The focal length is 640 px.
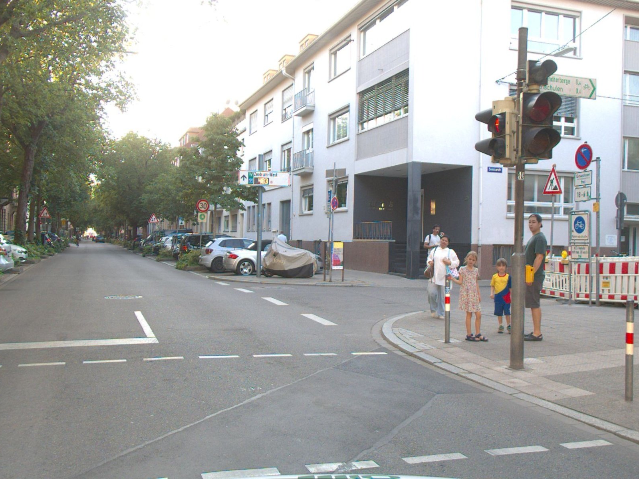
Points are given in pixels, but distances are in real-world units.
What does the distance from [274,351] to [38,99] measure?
22321mm

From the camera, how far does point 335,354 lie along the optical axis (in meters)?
8.47

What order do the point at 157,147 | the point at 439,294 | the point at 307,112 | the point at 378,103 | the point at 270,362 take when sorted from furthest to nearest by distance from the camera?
the point at 157,147 > the point at 307,112 > the point at 378,103 > the point at 439,294 > the point at 270,362

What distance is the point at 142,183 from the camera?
2463 inches

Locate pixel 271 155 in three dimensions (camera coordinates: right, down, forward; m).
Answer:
(-3.13, -5.19, 41.82)

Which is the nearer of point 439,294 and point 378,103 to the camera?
point 439,294

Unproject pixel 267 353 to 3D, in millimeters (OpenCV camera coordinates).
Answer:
(-673, 1411, 8376)

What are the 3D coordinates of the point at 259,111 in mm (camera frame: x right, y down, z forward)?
(-4163, -8429, 44535)

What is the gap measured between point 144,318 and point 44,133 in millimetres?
24841

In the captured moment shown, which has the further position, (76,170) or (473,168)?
(76,170)

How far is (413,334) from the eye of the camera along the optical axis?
10068mm

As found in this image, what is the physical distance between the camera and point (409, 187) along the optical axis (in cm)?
2337

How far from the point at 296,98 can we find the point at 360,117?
308 inches

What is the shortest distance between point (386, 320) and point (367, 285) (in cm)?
851

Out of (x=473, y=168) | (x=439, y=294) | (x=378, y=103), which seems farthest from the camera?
(x=378, y=103)

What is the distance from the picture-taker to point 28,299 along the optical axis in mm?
14490

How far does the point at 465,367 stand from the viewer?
7822 mm

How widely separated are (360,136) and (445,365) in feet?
68.2

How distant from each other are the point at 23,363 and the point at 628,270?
492 inches

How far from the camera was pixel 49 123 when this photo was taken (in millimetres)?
31538

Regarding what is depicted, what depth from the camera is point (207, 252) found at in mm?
26931

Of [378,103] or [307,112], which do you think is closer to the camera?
[378,103]

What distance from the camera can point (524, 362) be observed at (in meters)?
7.82
